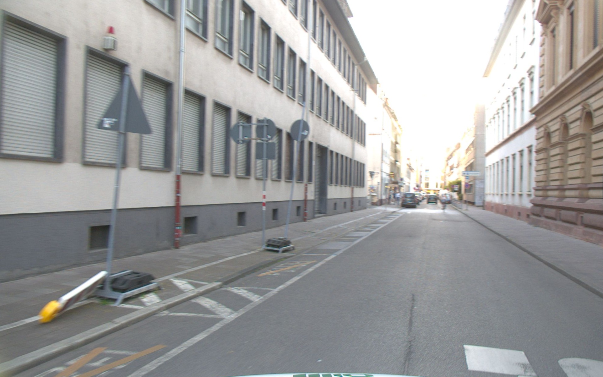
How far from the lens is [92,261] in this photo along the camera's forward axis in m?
9.32

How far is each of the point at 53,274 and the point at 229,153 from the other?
786 centimetres

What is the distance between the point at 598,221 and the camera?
16.4m

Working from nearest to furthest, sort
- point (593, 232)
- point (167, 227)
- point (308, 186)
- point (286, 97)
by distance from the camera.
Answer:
point (167, 227) → point (593, 232) → point (286, 97) → point (308, 186)

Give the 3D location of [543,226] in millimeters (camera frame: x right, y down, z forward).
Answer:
(10694, 1756, 22910)

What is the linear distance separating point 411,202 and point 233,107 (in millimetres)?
49232

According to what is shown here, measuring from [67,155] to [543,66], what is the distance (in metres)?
25.1

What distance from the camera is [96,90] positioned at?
9643mm

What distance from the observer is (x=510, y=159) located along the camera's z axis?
3746cm

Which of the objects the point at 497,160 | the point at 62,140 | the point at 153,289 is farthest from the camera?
the point at 497,160

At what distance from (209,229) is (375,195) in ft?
153

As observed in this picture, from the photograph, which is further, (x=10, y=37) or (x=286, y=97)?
(x=286, y=97)

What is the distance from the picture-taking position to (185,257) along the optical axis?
10.6 meters

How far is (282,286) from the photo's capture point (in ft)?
27.0

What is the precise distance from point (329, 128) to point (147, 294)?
23733 millimetres

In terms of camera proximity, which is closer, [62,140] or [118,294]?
[118,294]

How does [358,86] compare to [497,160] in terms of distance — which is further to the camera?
[497,160]

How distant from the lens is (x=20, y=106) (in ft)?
25.8

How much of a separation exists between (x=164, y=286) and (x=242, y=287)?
121cm

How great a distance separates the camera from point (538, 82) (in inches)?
1101

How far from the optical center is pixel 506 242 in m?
17.1

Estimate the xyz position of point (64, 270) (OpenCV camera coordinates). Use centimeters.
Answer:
(-399, 135, 838)

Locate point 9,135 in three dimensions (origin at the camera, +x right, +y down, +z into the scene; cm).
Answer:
(-450, -73, 769)
